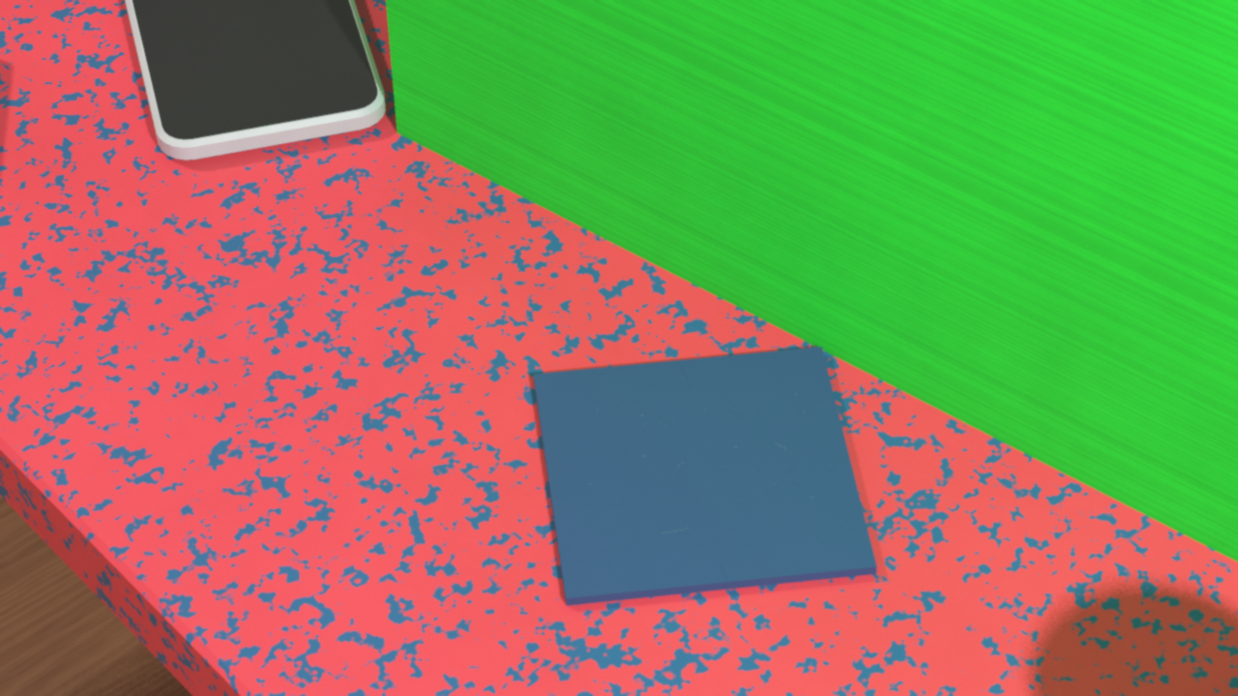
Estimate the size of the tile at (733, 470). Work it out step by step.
Physical size ≈ 8.3 cm
Opposite edges: (549, 490), (849, 459)
Apparent size = √((849 − 549)² + (490 − 459)²) = 302 px
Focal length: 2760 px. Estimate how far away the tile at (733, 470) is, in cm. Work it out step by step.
Depth = focal length × physical size / apparent size = 2760 × 8.3 / 302 = 75.9 cm
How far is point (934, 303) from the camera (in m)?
0.75
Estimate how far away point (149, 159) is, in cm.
85.2
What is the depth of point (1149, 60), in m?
0.65
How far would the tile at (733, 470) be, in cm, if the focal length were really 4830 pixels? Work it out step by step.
Depth = focal length × physical size / apparent size = 4830 × 8.3 / 302 = 132.7 cm
